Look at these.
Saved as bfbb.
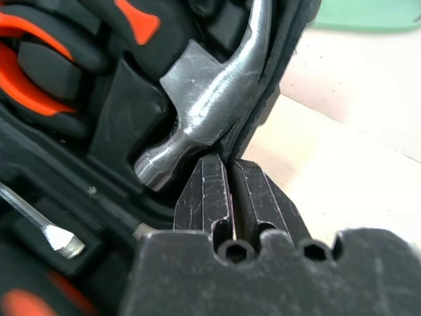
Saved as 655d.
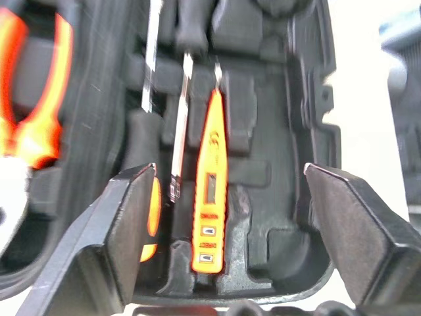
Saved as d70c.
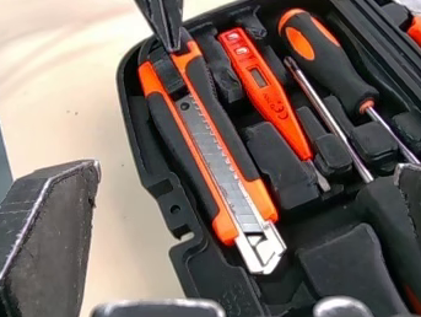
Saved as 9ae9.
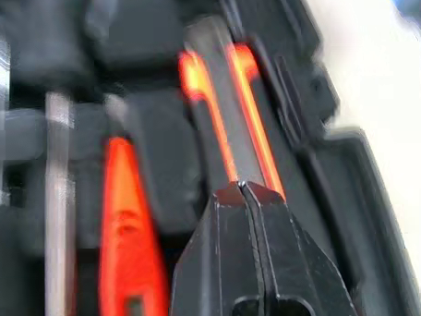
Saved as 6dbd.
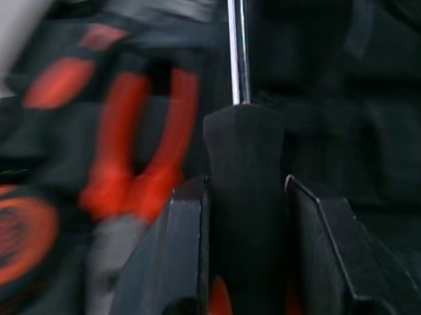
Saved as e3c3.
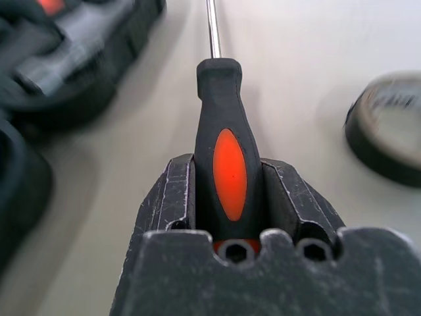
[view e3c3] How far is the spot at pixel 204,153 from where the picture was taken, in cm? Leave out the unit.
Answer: 9
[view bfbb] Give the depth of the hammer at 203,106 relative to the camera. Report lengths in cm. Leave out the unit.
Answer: 10
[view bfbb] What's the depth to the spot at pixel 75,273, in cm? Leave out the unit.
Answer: 12
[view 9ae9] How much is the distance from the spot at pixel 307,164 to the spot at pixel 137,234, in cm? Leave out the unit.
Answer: 6
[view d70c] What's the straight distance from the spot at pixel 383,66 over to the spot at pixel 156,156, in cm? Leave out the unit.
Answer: 13
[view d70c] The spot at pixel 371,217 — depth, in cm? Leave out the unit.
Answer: 21
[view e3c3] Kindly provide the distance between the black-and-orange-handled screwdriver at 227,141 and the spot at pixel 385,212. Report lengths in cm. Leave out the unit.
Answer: 7
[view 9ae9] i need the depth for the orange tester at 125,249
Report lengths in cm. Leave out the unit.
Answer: 10
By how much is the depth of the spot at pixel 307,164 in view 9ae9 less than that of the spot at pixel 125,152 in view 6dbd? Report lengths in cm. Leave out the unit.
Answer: 7
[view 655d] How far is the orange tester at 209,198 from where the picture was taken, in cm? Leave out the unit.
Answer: 15
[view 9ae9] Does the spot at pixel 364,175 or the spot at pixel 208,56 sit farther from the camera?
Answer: spot at pixel 208,56
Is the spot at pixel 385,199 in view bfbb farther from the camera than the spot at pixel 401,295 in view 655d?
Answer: Yes
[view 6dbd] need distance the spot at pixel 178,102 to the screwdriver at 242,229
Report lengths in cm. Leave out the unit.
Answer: 12
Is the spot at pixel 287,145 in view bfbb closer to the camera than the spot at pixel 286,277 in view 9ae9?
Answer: No
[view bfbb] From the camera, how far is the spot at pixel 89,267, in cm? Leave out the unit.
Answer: 13
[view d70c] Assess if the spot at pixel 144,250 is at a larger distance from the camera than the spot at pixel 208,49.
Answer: No
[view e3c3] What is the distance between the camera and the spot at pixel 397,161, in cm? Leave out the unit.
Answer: 10
